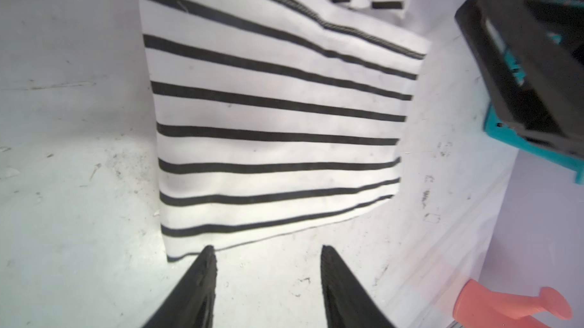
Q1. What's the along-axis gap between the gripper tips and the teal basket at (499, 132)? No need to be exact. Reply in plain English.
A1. Looks like 9 inches.

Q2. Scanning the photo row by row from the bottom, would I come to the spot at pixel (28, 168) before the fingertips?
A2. No.

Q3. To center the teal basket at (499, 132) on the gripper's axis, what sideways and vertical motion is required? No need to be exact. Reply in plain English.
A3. You'd move 13 inches to the right and 2 inches down.

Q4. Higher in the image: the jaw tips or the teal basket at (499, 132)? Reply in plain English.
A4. The teal basket at (499, 132) is higher in the image.

